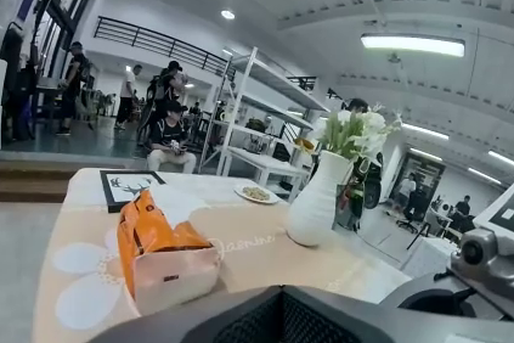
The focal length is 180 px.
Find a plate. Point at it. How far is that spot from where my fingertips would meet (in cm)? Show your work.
Where the fingertips would meet: pixel (293, 281), depth: about 11.0 cm
Plate: pixel (274, 200), depth: about 59.5 cm
Ahead = object depth - fingertip depth = 59.5 - 11.0 = 48.5 cm
Right of the fingertips: about -3.1 cm
Down from the fingertips: about -4.6 cm
Total distance = sqrt(ahead^2 + right^2 + down^2) = sqrt(48.5^2 + (-3.1)^2 + (-4.6)^2) = 48.8 cm
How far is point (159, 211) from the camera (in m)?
0.188
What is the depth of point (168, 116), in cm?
197.8
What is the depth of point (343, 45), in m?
2.360
